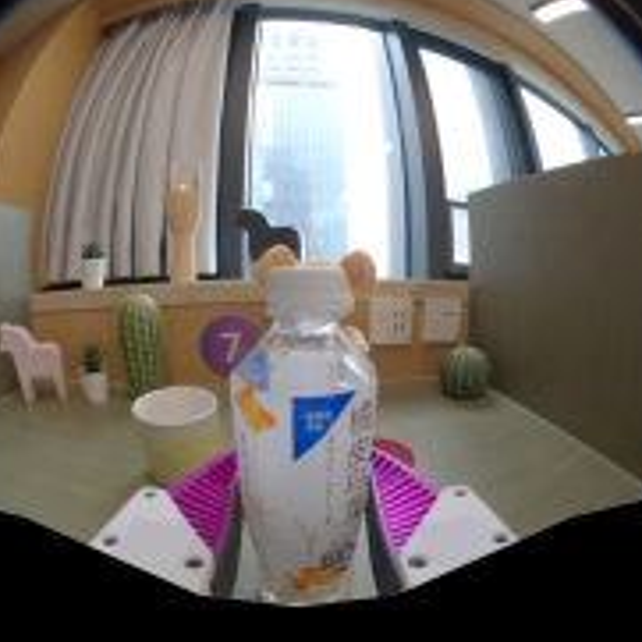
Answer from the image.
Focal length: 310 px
[INFO] depth at the surface at (207, 555): 6.3 centimetres
[INFO] farther one between the surface at (427, 441) and the surface at (477, 271): the surface at (477, 271)
[INFO] the surface at (179, 540) depth estimate: 6.6 centimetres
[INFO] direct distance the surface at (207, 555)–the surface at (516, 108): 217.3 centimetres
[INFO] the surface at (328, 370) distance to camera: 9.6 centimetres
